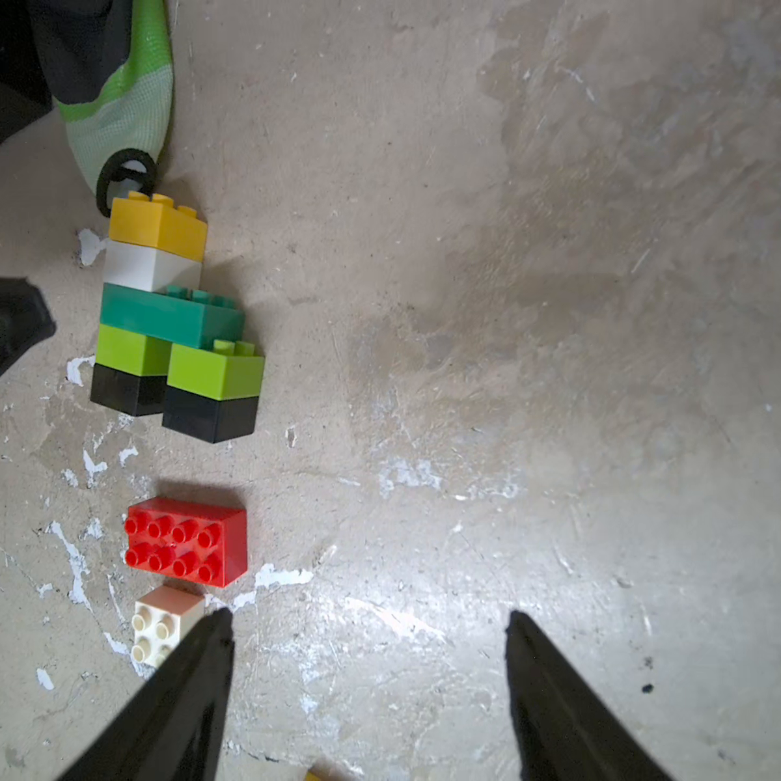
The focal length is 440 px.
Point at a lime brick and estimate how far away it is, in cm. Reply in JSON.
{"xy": [222, 372], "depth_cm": 19.9}
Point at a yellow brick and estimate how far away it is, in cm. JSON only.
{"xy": [148, 223], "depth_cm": 20.9}
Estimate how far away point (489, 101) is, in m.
0.182
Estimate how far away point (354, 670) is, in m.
0.216
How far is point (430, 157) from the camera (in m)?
0.191
